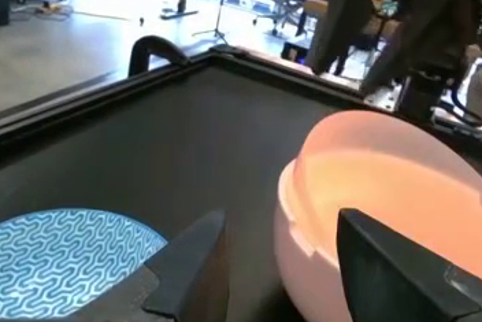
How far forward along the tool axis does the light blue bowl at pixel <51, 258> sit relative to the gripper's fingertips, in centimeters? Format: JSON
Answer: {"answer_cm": 13}
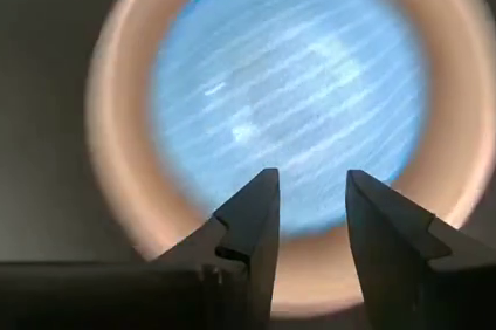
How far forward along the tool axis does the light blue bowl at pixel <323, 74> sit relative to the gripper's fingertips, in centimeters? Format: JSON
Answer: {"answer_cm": 12}
